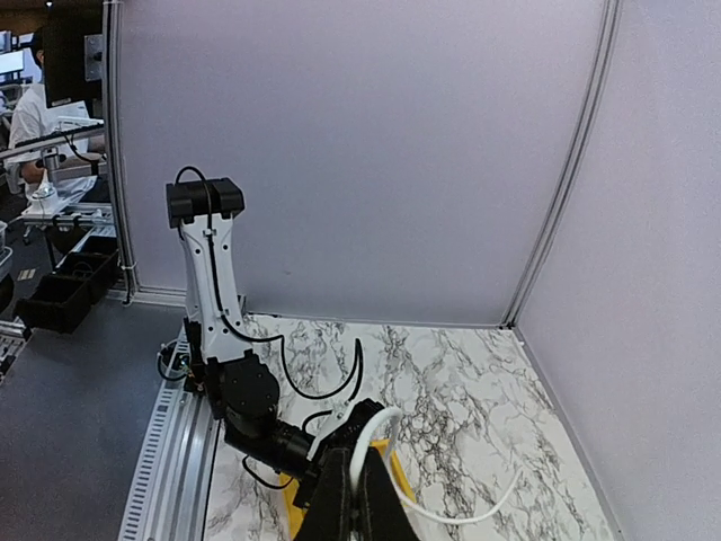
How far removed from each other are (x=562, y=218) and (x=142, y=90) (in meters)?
0.998

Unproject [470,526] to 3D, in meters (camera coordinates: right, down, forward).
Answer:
(0.193, 0.421, 0.514)

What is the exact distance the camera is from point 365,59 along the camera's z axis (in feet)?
2.226

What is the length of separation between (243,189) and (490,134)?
547mm

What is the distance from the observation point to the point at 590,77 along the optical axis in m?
0.701

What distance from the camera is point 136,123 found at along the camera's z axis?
2.273 ft

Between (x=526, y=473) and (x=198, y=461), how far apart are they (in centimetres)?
58.8

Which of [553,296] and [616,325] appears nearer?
[616,325]

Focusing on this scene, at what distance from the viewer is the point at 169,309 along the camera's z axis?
855 mm

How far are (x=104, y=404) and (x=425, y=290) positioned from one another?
78.2cm

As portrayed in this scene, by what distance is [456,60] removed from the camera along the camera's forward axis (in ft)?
2.249

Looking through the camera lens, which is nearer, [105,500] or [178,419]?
[105,500]

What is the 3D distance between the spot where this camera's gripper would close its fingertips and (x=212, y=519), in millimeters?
538

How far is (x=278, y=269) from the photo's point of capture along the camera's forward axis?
3.007 ft

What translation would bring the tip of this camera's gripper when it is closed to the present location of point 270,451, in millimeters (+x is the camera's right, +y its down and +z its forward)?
(-90, 151, 296)

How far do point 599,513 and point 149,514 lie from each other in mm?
783

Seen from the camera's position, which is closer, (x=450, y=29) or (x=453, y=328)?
(x=450, y=29)

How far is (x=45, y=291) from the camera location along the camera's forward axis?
2.359ft

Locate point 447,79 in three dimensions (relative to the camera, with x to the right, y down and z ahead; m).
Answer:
(0.195, -0.379, 0.707)

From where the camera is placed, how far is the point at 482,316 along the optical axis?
3.439 ft

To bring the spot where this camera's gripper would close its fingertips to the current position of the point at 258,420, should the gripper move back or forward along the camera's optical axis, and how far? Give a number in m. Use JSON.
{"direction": "forward", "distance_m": 0.264}

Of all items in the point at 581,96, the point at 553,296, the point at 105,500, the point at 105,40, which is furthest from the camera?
the point at 553,296

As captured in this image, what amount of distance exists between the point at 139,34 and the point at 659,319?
1119 millimetres

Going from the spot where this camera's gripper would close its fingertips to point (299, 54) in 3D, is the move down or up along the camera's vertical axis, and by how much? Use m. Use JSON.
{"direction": "up", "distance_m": 0.459}

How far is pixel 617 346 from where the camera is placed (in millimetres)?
632

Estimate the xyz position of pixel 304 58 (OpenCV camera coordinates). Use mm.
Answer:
(-89, -401, 669)

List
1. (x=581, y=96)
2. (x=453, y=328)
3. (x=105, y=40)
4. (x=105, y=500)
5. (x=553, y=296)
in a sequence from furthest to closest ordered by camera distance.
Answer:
(x=453, y=328) → (x=553, y=296) → (x=581, y=96) → (x=105, y=40) → (x=105, y=500)
